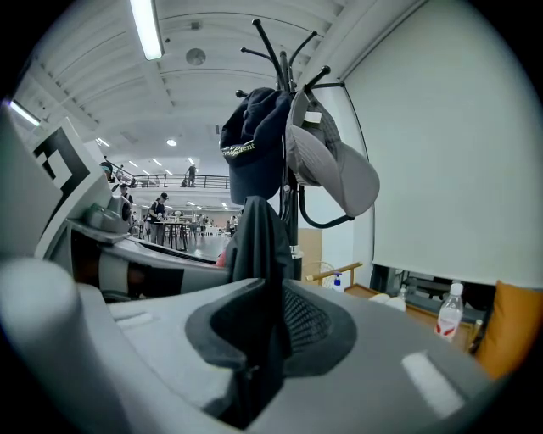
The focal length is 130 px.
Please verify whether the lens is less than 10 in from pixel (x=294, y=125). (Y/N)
Y
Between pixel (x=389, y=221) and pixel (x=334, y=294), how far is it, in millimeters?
approximately 993 mm
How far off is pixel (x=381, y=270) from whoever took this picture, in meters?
approximately 0.787 m
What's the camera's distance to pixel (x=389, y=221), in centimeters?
approximately 70.5 cm
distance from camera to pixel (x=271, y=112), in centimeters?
approximately 20.8 cm
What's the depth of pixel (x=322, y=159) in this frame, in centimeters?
approximately 13.4 cm
